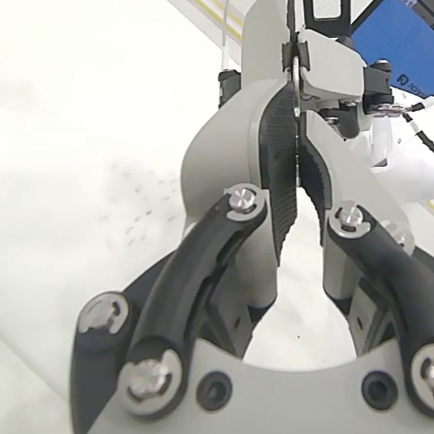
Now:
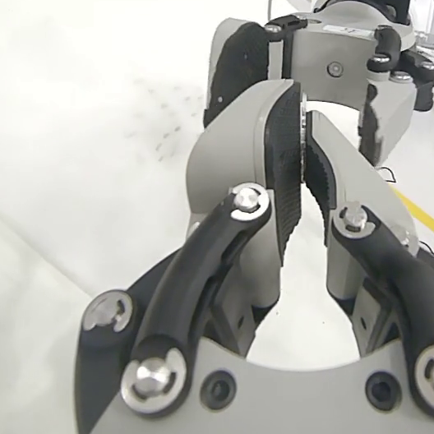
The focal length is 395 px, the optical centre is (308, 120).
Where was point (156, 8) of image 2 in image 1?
[137, 95]
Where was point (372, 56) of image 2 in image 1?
moved
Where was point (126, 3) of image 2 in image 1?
[108, 90]
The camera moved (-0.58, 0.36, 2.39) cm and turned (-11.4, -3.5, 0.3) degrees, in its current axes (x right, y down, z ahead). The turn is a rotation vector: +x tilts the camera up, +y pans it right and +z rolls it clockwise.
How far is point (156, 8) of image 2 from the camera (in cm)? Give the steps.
Same point in image 1: (137, 95)
Lens distortion: small
Corrected for the turn = (137, 95) rotated by (11.4, 3.5, -0.3) degrees = (160, 16)
Shift in y = 16 − 8 = 8 px, too small to triangulate
Estimated depth ≈ 42.9 cm
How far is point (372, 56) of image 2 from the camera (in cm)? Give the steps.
Same point in image 1: it moved, so can't triangulate
Estimated depth ≈ 19.3 cm
